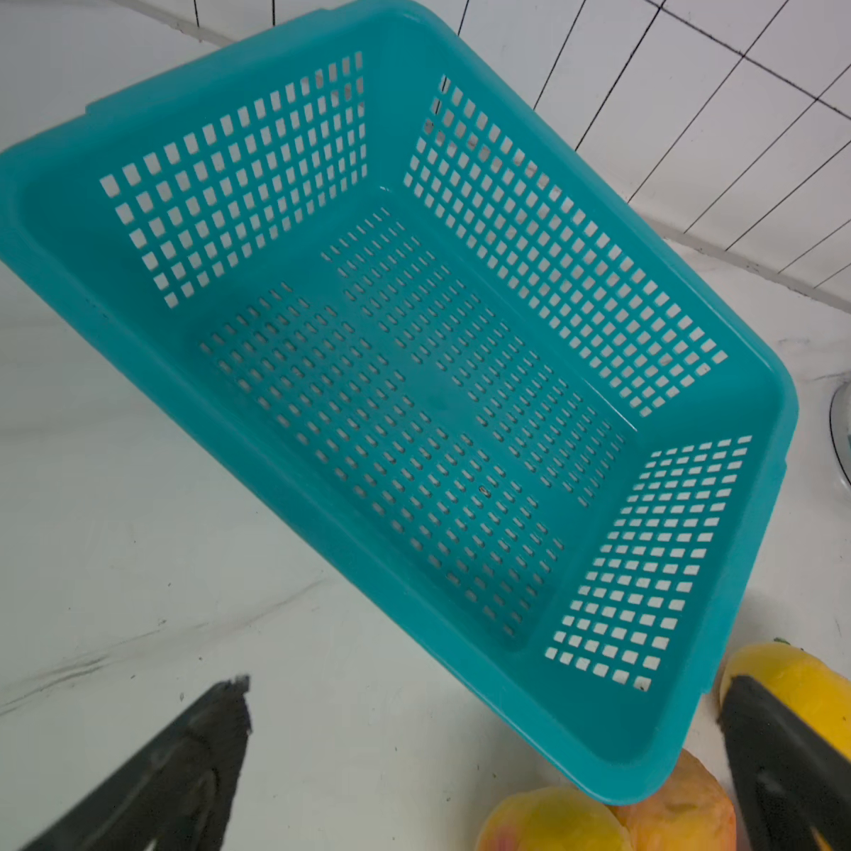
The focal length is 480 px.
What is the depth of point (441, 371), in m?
0.34
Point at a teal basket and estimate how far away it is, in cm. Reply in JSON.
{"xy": [313, 228], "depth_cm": 32.9}
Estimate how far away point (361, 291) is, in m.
0.33
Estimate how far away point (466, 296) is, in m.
0.36
